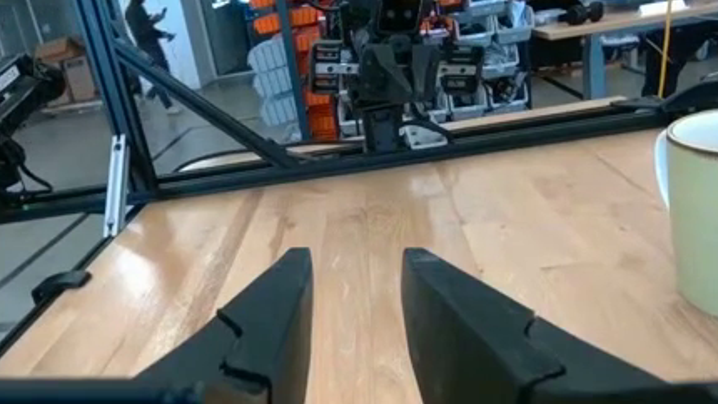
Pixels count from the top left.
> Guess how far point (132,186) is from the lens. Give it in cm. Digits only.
74.9
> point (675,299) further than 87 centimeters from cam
nope
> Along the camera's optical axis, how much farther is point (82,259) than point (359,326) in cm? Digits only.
18.8
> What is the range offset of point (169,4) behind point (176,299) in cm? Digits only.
423.0
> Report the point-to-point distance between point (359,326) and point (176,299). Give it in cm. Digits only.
18.6
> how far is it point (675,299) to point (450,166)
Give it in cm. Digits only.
34.9
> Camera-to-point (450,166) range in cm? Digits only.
71.4
